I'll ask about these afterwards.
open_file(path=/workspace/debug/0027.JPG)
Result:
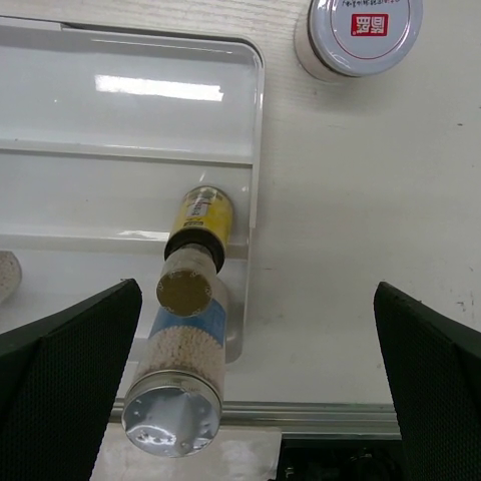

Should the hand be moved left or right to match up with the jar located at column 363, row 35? Right.
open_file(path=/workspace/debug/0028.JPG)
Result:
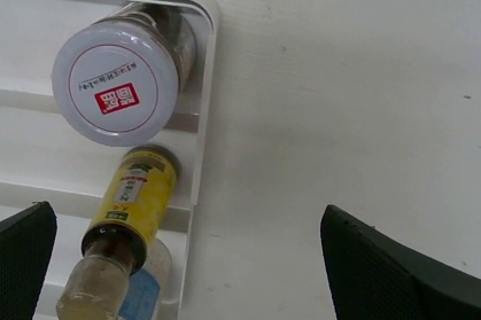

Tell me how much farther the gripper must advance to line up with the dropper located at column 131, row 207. About 6.2 cm.
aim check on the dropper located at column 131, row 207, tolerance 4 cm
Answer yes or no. No.
